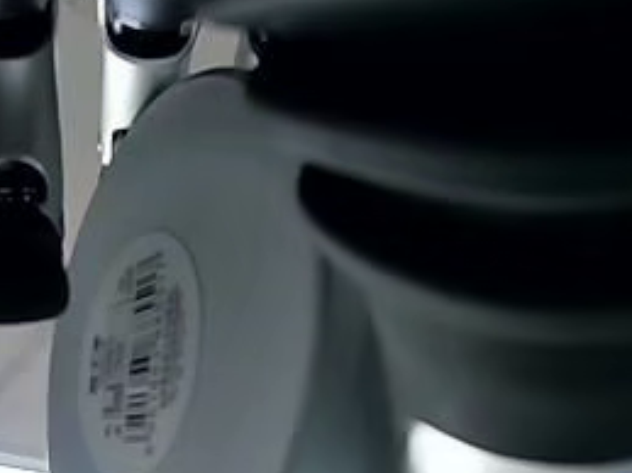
How far back from the lens is pixel <391, 327> in millimeters? -> 73
How far back from the lens is pixel <606, 327> in millimeters? -> 63
How far back from the lens is pixel <237, 125> in millimeters? -> 99
